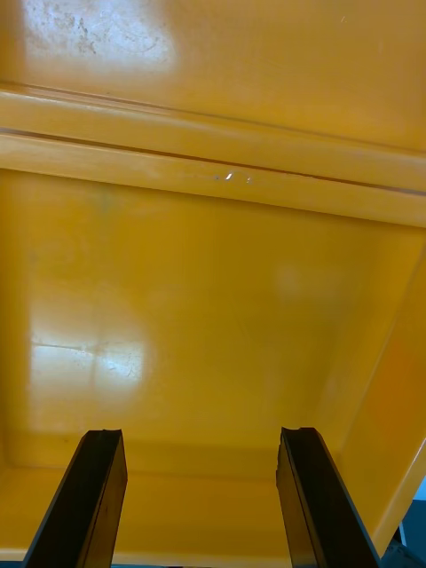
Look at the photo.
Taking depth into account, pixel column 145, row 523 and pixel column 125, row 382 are 11.9 centimeters apart.
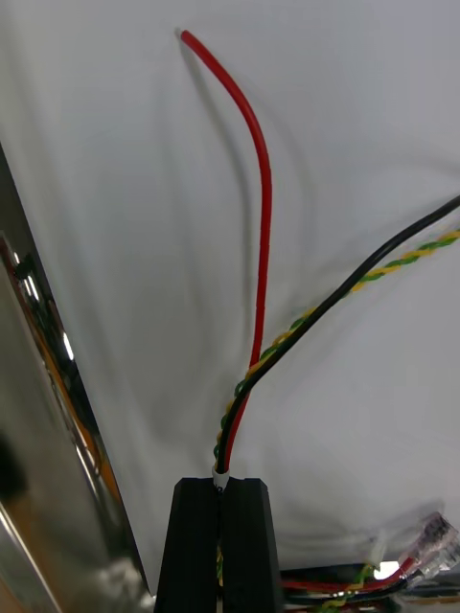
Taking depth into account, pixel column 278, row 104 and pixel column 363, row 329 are 5.6 centimeters apart.
